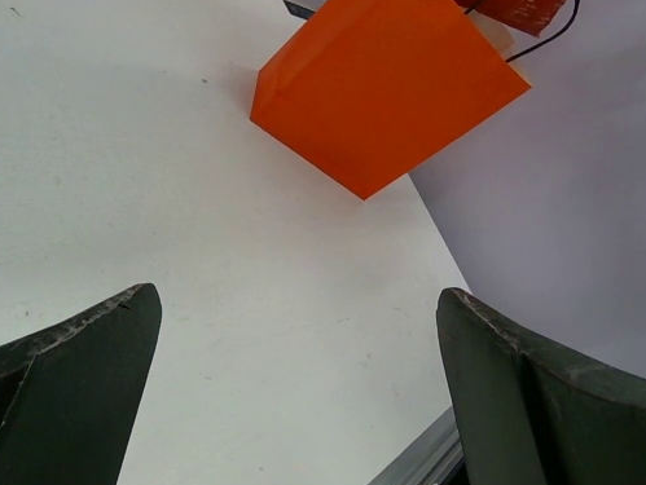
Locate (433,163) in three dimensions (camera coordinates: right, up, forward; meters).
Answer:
(0.200, 0.144, 0.927)

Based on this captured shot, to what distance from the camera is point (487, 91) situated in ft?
1.913

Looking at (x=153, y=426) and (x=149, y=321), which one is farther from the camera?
(x=153, y=426)

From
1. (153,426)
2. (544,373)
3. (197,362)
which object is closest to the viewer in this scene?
(544,373)

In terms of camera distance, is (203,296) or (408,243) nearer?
(203,296)

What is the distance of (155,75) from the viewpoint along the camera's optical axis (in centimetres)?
55.0

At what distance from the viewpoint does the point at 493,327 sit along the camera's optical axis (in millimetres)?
107

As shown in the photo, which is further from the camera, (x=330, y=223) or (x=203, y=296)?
(x=330, y=223)

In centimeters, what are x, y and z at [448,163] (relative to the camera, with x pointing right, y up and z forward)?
(22.4, 14.1, 90.9)

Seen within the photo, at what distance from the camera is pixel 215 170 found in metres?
0.546

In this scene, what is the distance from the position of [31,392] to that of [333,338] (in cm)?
48.4

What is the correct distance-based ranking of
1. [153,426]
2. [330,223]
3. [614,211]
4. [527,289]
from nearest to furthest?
[153,426], [330,223], [614,211], [527,289]

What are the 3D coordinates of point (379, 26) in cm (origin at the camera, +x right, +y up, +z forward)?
(5.9, 22.5, 52.6)

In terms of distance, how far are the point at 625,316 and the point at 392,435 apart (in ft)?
1.501

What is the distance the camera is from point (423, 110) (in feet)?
1.997

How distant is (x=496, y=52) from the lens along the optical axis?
54.0cm

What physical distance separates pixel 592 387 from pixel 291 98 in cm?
56.7

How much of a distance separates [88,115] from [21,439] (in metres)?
0.439

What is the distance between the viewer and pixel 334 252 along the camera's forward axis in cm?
63.0

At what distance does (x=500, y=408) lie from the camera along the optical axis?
0.099 meters

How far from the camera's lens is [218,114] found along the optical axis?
595 mm

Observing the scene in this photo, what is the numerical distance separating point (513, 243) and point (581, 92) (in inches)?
10.14

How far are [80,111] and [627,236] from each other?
750 mm
